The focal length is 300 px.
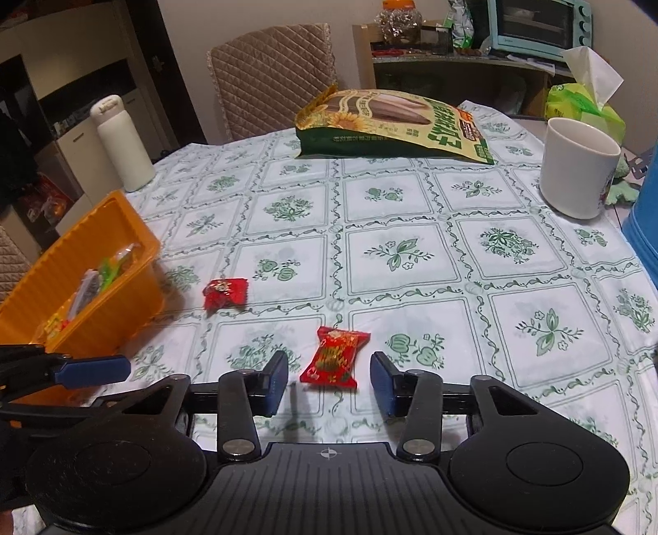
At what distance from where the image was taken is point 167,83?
87.72 inches

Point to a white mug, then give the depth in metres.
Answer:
(576, 169), 0.195 metres

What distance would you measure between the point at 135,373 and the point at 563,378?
0.31 meters

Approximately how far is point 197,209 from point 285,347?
0.24 meters

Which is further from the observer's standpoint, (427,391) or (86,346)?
(86,346)

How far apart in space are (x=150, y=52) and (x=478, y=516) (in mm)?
3440

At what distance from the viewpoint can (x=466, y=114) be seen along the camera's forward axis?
0.41 m

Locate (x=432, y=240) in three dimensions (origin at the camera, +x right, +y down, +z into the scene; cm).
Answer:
(8.7, -3.6, 24.6)

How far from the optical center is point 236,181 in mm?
378

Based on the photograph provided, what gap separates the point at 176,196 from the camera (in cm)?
39.2

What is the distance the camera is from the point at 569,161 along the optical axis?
197 mm

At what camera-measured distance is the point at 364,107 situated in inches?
14.60

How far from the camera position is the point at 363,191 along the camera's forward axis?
0.31m

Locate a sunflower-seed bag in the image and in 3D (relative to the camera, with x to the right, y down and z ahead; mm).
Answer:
(395, 124), at (84, -202, 343)

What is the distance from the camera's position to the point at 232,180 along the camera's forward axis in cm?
38.2

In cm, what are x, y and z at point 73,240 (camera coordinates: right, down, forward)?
(-31.7, -5.4, 28.3)

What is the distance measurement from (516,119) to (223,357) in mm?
579

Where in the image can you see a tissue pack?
[584, 103]

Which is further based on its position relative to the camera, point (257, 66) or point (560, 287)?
point (257, 66)

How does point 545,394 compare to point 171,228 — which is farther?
point 171,228
